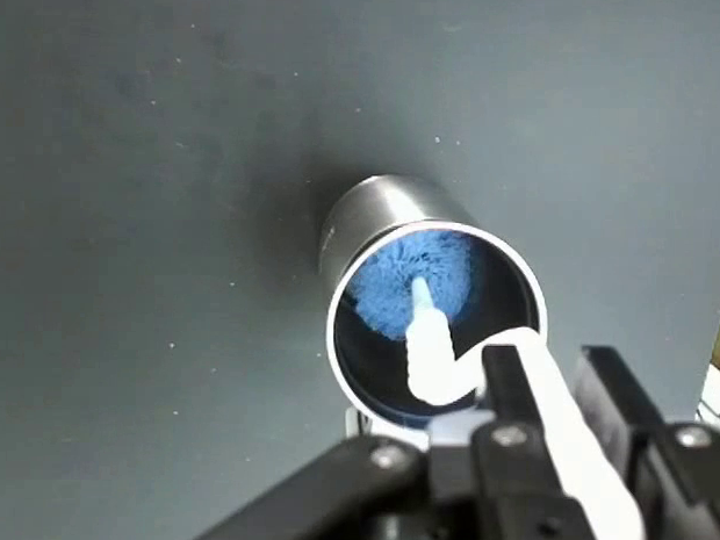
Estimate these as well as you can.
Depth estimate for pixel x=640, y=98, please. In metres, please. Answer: 0.532 m.
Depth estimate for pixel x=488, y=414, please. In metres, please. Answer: 0.144 m.
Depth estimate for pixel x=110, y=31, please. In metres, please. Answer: 0.519 m.
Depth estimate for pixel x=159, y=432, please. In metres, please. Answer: 0.562 m.
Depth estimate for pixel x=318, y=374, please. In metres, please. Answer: 0.558 m.
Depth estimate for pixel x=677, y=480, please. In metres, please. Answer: 0.113 m.
